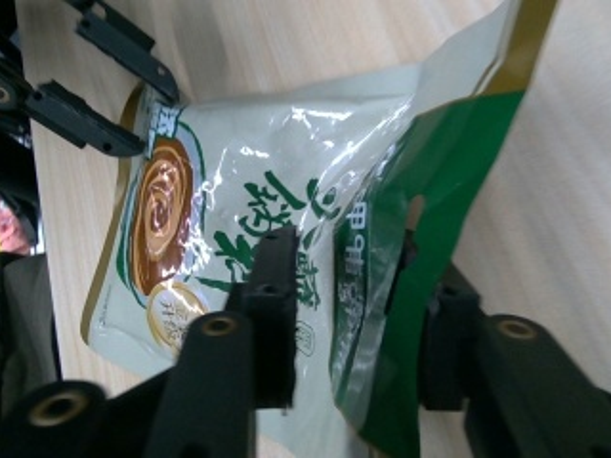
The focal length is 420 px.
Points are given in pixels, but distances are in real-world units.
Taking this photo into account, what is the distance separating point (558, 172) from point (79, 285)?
199mm

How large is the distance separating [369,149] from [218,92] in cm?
7.7

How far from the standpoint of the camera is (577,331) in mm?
113

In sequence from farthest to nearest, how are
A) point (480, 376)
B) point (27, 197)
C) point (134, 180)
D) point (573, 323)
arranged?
point (27, 197), point (134, 180), point (573, 323), point (480, 376)

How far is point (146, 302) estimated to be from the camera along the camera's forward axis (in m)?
0.16

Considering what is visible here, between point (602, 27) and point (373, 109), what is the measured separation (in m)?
0.07

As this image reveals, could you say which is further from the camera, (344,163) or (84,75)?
(84,75)

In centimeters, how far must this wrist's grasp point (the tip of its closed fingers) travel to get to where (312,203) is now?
3.2

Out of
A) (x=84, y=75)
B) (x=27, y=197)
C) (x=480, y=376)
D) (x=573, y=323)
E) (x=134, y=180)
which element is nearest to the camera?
(x=480, y=376)

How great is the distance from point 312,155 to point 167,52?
0.332 feet

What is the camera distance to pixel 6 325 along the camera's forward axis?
318mm

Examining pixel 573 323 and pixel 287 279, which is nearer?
pixel 287 279

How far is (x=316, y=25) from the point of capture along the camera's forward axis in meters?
0.16

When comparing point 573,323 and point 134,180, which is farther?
point 134,180

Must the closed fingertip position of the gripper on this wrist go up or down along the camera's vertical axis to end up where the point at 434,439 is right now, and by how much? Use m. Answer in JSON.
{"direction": "down", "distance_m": 0.056}

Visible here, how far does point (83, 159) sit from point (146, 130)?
0.209ft

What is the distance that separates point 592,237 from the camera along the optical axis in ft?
0.38

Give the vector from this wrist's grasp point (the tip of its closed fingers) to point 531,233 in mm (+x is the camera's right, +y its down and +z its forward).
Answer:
(58, -5, 9)

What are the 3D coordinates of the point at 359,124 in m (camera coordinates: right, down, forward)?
(0.018, -0.035, 0.140)

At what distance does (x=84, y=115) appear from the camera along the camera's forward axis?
0.15 meters

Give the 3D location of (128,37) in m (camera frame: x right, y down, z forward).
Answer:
(-0.063, -0.068, 0.145)

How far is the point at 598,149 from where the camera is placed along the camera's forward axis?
117 millimetres

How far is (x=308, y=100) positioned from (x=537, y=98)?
0.242ft

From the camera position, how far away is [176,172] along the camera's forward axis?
0.15 m

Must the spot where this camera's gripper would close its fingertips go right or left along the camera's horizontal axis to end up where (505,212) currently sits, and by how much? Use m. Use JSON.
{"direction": "right", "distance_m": 0.052}

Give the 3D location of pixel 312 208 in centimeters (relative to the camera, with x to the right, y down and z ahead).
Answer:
(0.2, -0.7, 14.0)

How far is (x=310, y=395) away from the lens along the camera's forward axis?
14.0cm
